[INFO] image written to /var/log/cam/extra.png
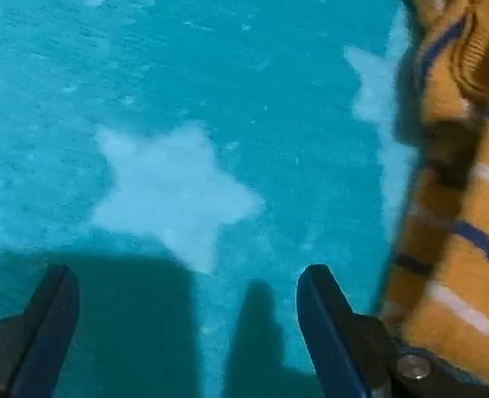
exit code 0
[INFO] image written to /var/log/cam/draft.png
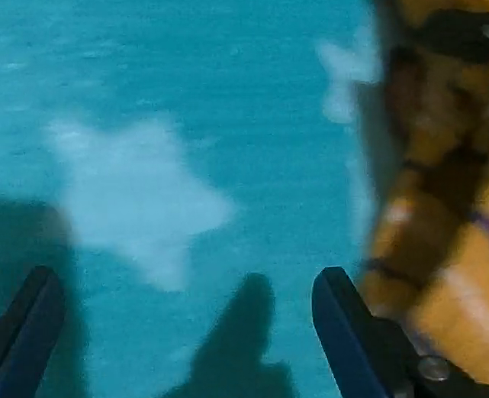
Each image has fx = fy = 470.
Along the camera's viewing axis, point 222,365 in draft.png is 14 centimeters out.
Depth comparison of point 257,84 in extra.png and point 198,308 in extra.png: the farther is point 257,84 in extra.png.
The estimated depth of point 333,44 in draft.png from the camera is 19 centimeters.
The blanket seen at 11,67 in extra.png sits 16 centimeters from the camera.
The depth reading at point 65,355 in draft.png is 12 centimeters.
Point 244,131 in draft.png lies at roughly 16 centimeters from the camera.
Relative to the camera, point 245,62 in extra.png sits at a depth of 18 centimeters.
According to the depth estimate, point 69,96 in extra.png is 16 centimeters from the camera.
